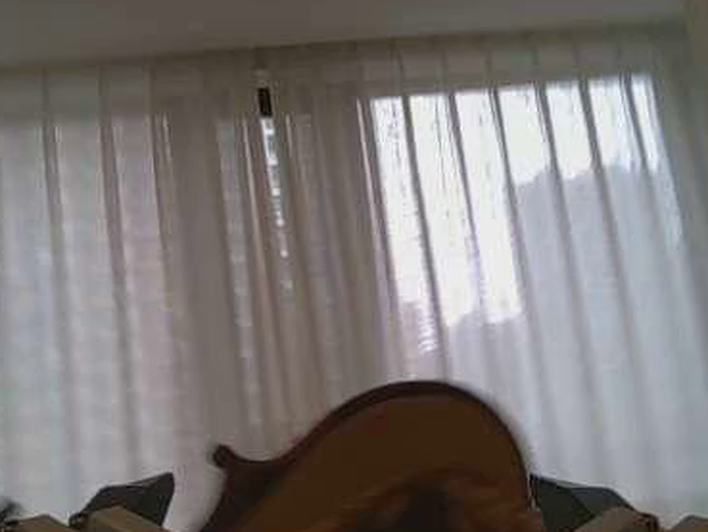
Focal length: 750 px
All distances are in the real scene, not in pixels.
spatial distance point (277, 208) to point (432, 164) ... 60 cm
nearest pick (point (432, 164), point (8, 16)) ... point (8, 16)
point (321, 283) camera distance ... 269 cm
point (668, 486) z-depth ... 267 cm
